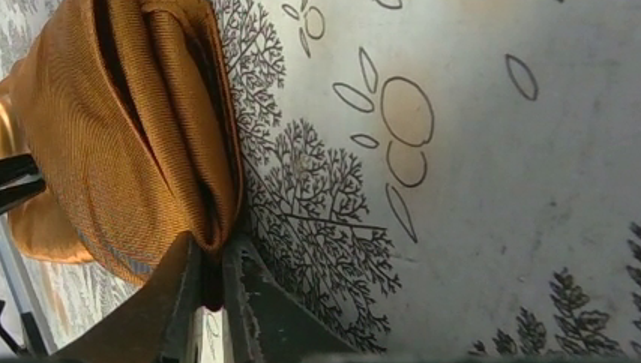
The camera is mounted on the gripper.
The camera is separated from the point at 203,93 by 13.4 cm.
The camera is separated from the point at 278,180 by 13.0 cm.
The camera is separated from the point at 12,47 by 35.6 cm.
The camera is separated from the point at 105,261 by 18.2 cm.
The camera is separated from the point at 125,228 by 16.1 cm.
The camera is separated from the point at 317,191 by 11.9 cm.
